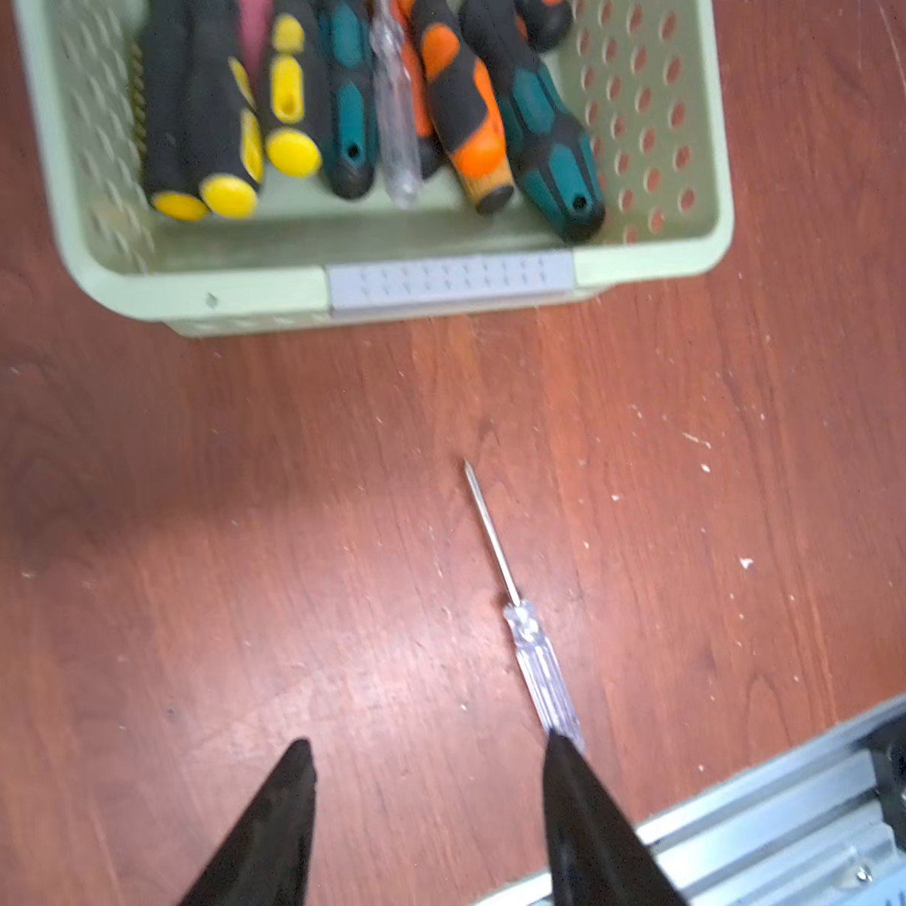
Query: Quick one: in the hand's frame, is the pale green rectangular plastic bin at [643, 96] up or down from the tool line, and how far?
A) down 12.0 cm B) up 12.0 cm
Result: B) up 12.0 cm
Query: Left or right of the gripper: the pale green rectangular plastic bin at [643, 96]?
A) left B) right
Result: B) right
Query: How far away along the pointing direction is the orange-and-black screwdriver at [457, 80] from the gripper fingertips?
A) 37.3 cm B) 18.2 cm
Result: B) 18.2 cm
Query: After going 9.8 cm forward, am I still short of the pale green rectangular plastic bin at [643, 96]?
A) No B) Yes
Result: B) Yes
